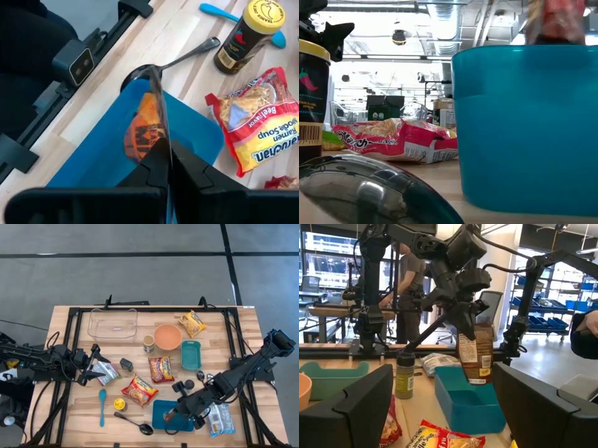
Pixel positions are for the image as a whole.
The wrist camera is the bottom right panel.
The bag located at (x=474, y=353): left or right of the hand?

Right.

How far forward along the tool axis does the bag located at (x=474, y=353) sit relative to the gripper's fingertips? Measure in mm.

283mm.

